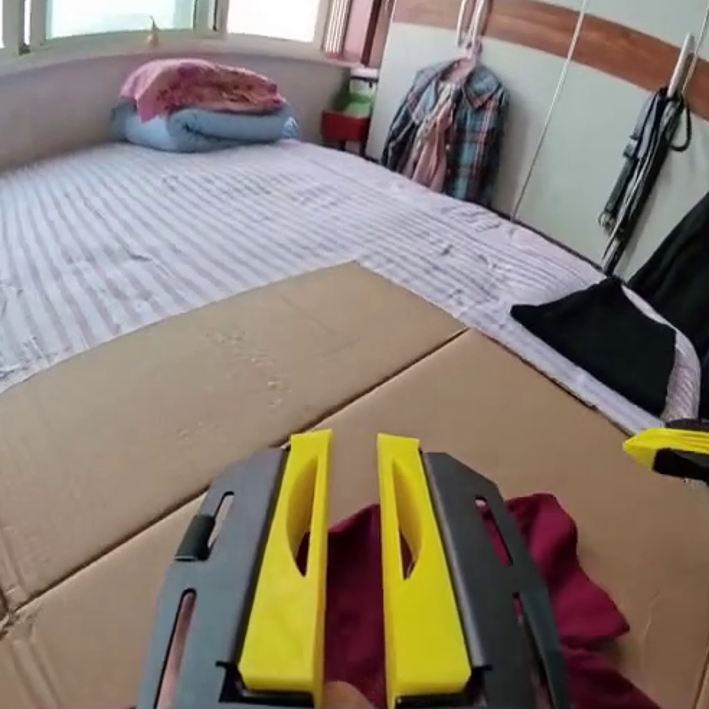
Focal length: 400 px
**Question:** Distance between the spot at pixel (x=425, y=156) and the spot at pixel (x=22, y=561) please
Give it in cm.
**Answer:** around 229.9 centimeters

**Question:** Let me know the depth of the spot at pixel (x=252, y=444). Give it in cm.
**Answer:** around 43.3 centimeters

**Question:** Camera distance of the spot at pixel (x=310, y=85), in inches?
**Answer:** around 95.4 inches

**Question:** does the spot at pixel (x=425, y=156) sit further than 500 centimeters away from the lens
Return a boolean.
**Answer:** false

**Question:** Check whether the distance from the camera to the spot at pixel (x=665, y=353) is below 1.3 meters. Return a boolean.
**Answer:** true

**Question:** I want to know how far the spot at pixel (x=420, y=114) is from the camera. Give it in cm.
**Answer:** around 205.6 centimeters

